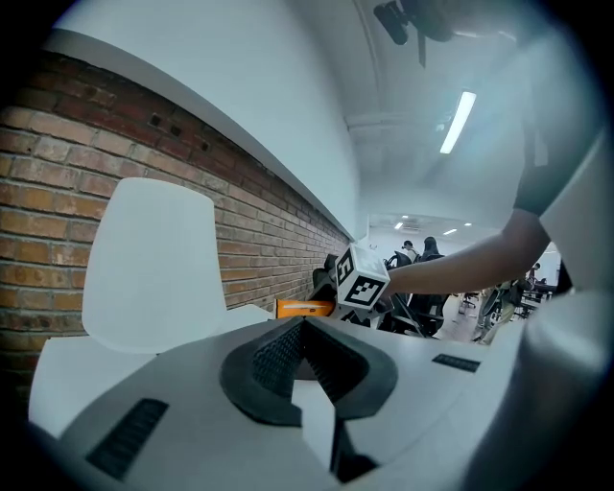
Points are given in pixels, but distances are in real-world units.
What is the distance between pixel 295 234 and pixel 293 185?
352mm

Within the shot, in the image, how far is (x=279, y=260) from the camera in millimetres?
900

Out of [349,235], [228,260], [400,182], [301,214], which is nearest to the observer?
[228,260]

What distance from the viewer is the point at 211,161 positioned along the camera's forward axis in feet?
1.418

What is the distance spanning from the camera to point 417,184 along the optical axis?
8.271 feet

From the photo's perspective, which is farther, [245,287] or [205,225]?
[245,287]

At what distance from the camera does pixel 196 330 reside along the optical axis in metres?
0.126

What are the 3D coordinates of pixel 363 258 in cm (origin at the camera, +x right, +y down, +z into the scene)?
(9.0, 1.9, 21.8)

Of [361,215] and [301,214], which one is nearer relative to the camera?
[301,214]

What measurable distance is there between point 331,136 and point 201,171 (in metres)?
1.177

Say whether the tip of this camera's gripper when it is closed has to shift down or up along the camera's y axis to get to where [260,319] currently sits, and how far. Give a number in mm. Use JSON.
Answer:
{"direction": "down", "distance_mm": 254}

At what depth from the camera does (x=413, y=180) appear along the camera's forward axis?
2.564 metres

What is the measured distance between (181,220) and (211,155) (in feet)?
1.539

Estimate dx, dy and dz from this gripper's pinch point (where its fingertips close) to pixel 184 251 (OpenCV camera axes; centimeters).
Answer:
(-14.2, -4.7, 2.4)

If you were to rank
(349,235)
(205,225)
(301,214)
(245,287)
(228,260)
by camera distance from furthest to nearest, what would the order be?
1. (349,235)
2. (301,214)
3. (245,287)
4. (228,260)
5. (205,225)

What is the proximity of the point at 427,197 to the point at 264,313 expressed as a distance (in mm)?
3552

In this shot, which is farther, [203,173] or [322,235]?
[322,235]

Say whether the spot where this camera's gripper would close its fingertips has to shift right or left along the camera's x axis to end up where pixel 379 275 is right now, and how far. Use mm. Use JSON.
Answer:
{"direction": "right", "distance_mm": 102}

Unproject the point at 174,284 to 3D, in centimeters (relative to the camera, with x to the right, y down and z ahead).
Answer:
(-13.7, 4.0, 11.9)

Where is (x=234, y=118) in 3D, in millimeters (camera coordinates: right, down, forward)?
(-222, -400, 339)

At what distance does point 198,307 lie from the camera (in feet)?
0.453

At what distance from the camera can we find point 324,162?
1.031 meters

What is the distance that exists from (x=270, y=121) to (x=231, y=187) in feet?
1.034

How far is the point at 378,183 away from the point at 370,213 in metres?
0.727

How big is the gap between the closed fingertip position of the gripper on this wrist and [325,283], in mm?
213

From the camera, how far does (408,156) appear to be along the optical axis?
222.5cm

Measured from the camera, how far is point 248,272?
676 millimetres
